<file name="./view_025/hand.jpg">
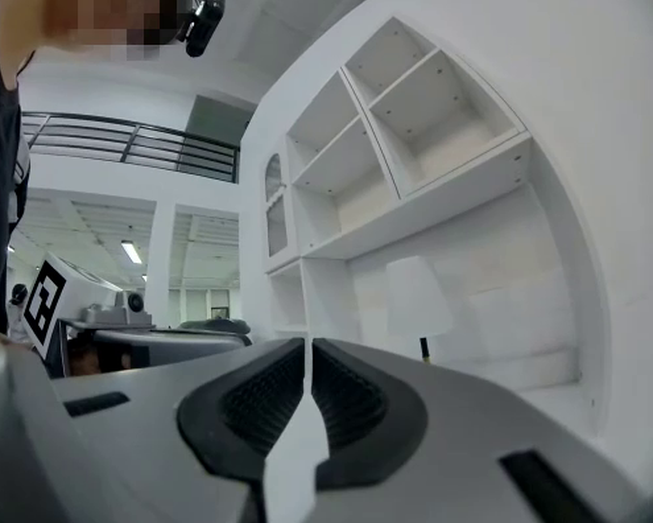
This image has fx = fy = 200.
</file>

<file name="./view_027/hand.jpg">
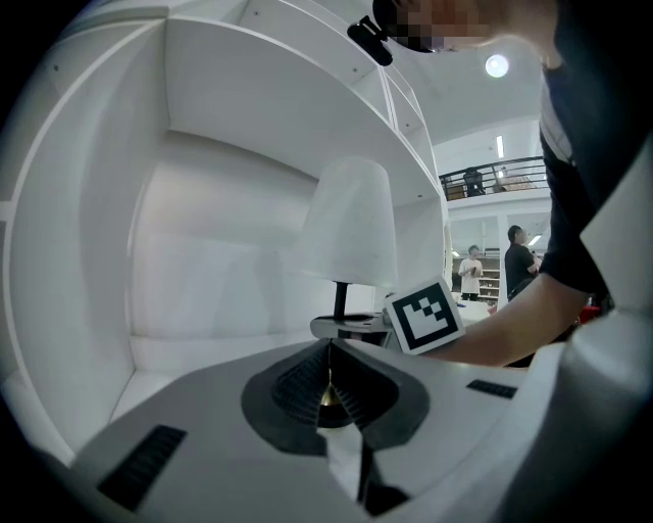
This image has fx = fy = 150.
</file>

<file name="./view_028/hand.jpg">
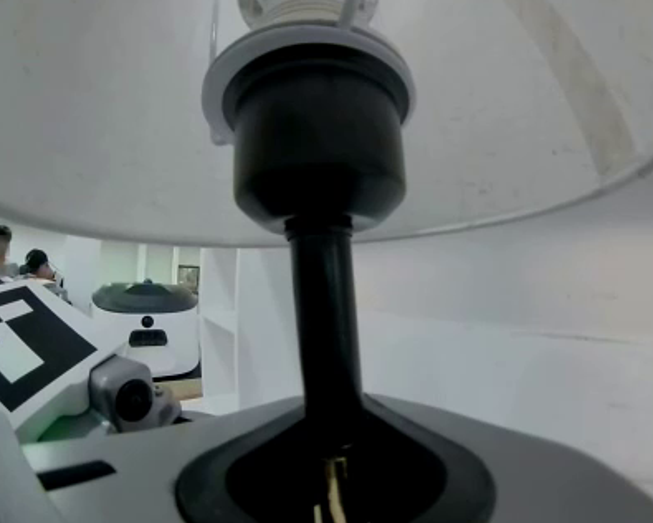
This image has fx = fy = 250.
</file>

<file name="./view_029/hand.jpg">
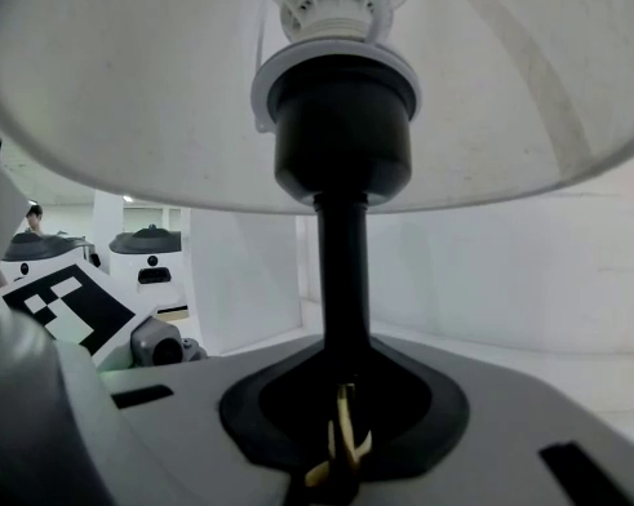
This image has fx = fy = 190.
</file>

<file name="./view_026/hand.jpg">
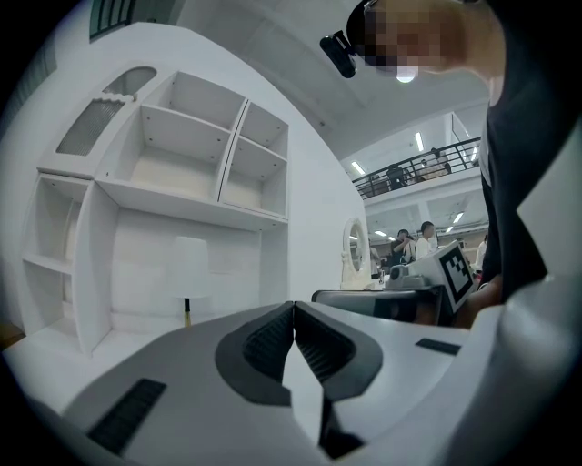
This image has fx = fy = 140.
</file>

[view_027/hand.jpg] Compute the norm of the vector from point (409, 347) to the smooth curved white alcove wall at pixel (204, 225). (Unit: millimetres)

Just about 393 mm.

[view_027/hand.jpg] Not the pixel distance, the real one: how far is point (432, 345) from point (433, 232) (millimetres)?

Close to 406 mm.

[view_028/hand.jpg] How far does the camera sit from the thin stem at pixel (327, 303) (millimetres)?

It's 85 mm away.

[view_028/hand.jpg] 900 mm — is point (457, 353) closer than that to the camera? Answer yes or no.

Yes.

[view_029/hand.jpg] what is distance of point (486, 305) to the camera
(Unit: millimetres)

Estimated at 201 mm.

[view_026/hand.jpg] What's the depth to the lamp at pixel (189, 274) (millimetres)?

The camera is 326 mm from the lamp at pixel (189, 274).

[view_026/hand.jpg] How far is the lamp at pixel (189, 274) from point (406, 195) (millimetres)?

Estimated: 4061 mm.

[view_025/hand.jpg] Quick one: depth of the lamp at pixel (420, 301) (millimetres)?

I'd estimate 404 mm.

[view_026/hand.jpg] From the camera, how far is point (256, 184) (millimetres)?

Approximately 767 mm.

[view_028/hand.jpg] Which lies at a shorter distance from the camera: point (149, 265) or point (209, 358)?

Point (209, 358) sits closer.

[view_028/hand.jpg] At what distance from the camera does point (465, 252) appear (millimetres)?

Close to 377 mm.

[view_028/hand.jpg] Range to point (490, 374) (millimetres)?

About 321 mm.

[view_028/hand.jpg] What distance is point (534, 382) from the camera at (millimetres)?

Maybe 268 mm.

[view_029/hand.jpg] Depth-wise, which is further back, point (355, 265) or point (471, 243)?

It's point (471, 243).

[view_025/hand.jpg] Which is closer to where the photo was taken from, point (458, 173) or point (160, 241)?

Point (458, 173).

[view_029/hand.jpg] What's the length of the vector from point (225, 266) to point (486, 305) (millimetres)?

Roughly 430 mm.

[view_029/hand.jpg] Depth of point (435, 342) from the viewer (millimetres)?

Point (435, 342) sits about 249 mm away.

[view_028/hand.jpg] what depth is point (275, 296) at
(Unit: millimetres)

I'd say 468 mm.

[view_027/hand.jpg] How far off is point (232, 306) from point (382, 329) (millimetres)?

The distance is about 299 mm.

